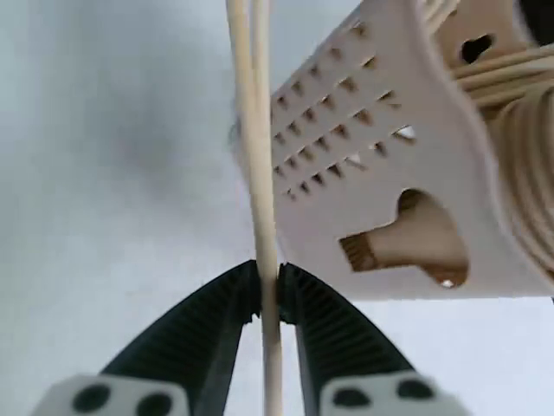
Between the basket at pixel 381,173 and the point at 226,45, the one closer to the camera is the basket at pixel 381,173.
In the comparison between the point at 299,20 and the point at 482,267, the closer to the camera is the point at 482,267.
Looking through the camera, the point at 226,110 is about 0.300 m away.
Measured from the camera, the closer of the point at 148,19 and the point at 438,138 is the point at 438,138.
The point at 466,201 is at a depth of 0.162 m.
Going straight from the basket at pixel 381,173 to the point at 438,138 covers 0.036 m.
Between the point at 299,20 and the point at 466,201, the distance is 0.270 m.
